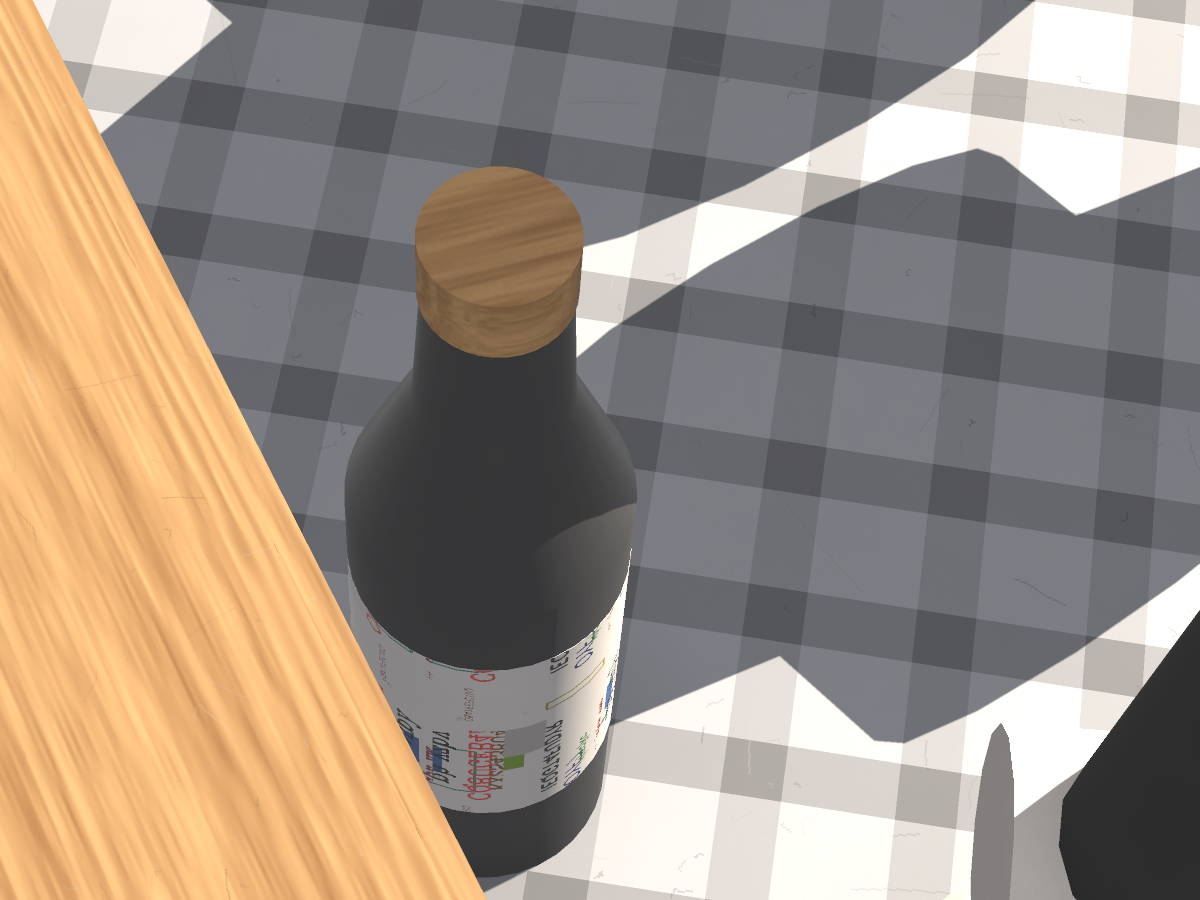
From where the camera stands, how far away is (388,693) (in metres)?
0.642

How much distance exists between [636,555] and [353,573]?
0.153 meters

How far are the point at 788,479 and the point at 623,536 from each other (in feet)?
0.576

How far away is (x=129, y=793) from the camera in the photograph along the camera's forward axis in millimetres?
377

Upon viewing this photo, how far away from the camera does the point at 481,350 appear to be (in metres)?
0.532

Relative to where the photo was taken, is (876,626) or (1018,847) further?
(876,626)

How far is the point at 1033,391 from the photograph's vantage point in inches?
31.01

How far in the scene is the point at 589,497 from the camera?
1.919 ft

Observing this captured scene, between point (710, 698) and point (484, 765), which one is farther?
point (710, 698)

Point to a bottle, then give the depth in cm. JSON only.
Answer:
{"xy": [495, 527], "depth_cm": 57.6}

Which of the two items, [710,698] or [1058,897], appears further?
[710,698]

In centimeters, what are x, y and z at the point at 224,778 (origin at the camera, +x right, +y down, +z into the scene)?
(-4.8, 4.2, 37.9)

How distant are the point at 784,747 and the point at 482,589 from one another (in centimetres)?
16.8

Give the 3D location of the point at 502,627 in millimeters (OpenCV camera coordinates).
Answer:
(-20, 36, 595)

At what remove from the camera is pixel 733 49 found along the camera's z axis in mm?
839

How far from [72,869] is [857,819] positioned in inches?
14.86

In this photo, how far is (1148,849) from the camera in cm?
52.1

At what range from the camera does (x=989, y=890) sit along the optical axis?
59.8 centimetres
